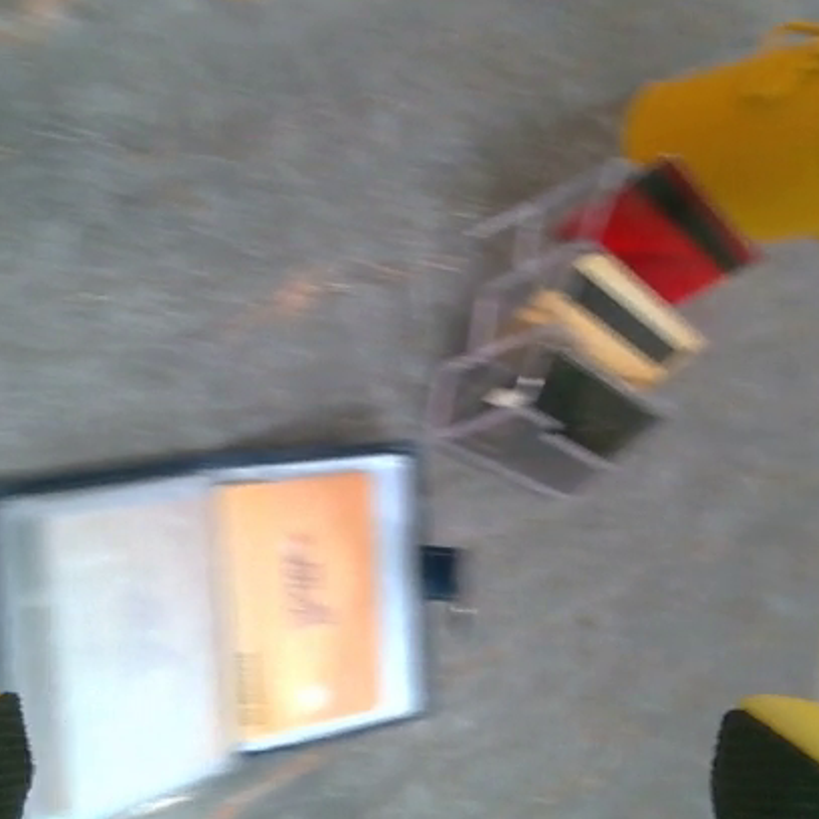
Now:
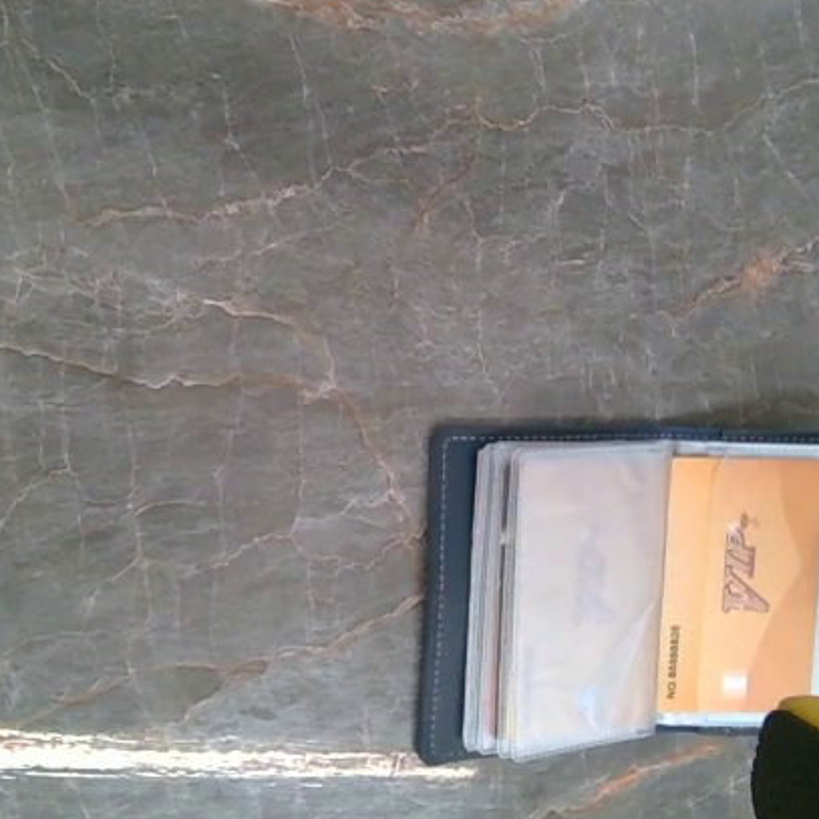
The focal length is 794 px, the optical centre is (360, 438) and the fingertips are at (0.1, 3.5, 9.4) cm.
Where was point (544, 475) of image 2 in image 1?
[69, 528]
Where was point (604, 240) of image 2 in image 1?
[119, 271]
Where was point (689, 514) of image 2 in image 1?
[241, 541]
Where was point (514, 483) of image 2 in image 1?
[32, 542]
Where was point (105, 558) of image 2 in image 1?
out of view
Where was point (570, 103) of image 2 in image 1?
[60, 129]
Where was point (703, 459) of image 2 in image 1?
[248, 486]
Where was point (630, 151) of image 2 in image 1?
[138, 179]
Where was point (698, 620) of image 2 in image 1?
[266, 643]
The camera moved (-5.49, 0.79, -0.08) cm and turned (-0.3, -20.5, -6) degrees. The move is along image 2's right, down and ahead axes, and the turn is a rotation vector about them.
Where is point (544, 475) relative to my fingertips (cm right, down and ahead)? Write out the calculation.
Match in image 1: (69, 528)
Lens distortion: small
Corrected for the turn = (69, 528) rotated by (0.3, 20.5, 6) degrees = (358, 504)
Disparity in x = 358 − 544 = -186 px
Pixels from centre = 358 − 360 = -2 px
Depth = (focal length × move right − pixels from centre × move ahead) ÷ disparity = (794 × (-5.49) − (-2) × (-0.08)) ÷ (-186) = (-4359.06 − 0.16) ÷ (-186) = -4359.22 ÷ (-186) = 23.4 cm
Right of the camera = (x − centre x) × depth ÷ focal length = (544 − 360) × 23.4 ÷ 794 = 5.4 cm
Down from the camera = (y − centre y) × depth ÷ focal length = (475 − 438) × 23.4 ÷ 794 = 1.1 cm
From the fingertips = (right, down, depth) − fingertips = (5.4, 1.1, 23.4) − (0.1, 3.5, 9.4) = (5.3, -2.4, 14.0) cm
Between the fingers? no
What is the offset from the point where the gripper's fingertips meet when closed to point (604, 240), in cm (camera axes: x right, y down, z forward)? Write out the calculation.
Match in image 1: (119, 271)
Lens distortion: small
Corrected for the turn = (119, 271) rotated by (0.3, 20.5, 6) degrees = (428, 264)
Disparity in x = 428 − 604 = -176 px
Pixels from centre = 428 − 360 = 68 px
Depth = (focal length × move right − pixels from centre × move ahead) ÷ disparity = (794 × (-5.49) − 68 × (-0.08)) ÷ (-176) = (-4359.06 − (-5.44)) ÷ (-176) = -4353.62 ÷ (-176) = 24.7 cm
Right of the camera = (x − centre x) × depth ÷ focal length = (604 − 360) × 24.7 ÷ 794 = 7.6 cm
Down from the camera = (y − centre y) × depth ÷ focal length = (240 − 438) × 24.7 ÷ 794 = -6.2 cm
From the fingertips = (right, down, depth) − fingertips = (7.6, -6.2, 24.7) − (0.1, 3.5, 9.4) = (7.5, -9.7, 15.3) cm
Between the fingers? no
